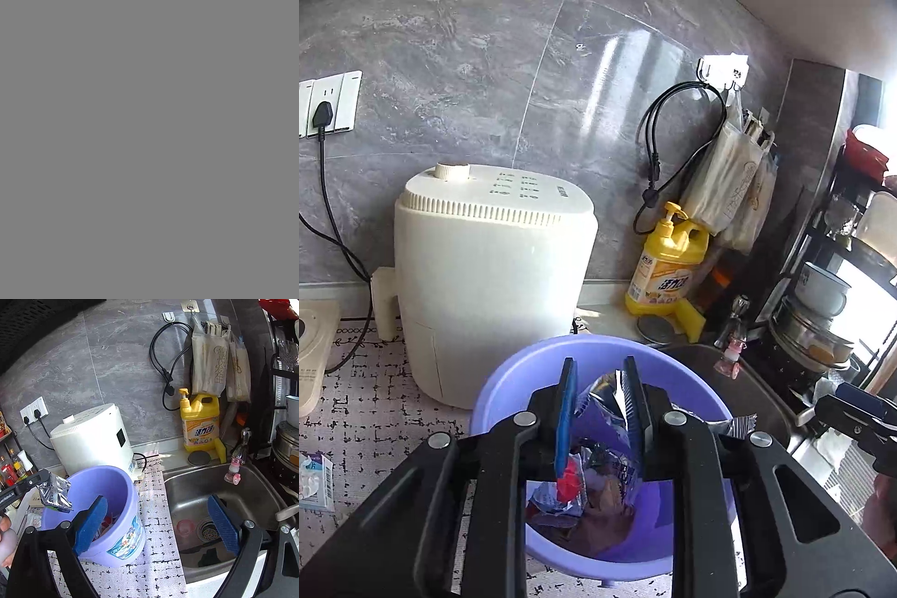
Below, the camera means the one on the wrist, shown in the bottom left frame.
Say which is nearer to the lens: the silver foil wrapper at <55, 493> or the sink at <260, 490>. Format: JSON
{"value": "silver foil wrapper"}
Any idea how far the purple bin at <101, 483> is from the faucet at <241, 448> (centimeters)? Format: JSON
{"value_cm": 37}
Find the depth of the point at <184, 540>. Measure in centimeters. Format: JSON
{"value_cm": 39}
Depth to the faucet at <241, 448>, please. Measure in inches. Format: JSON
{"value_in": 13}
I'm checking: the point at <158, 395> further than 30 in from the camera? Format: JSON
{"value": false}
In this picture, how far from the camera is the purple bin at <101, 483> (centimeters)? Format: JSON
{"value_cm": 30}
